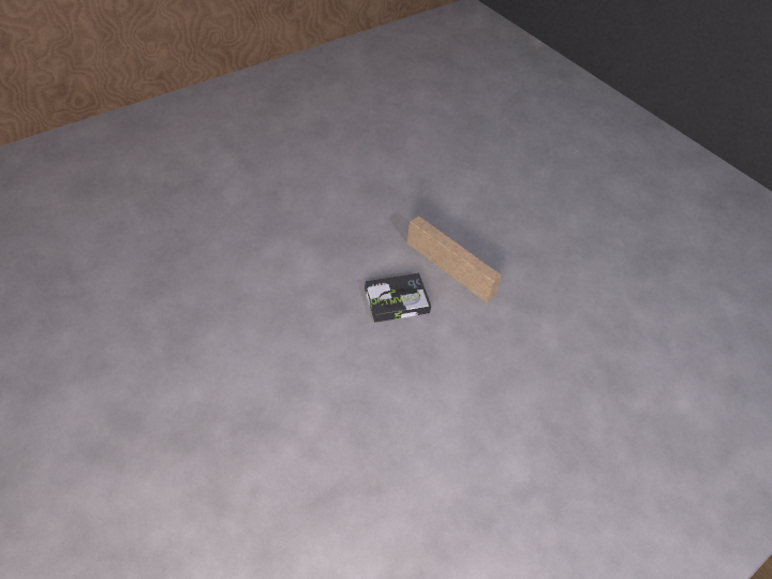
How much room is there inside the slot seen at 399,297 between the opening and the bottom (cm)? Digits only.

0.5

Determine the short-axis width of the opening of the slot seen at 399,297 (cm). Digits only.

2.5

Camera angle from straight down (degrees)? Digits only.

39

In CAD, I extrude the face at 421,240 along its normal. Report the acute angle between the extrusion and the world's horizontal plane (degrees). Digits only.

0

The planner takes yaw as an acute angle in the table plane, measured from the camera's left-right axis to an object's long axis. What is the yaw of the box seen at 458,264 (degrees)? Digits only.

44

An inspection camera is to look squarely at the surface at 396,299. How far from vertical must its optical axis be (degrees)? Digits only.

0

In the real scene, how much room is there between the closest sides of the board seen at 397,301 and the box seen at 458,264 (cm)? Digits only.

3.5

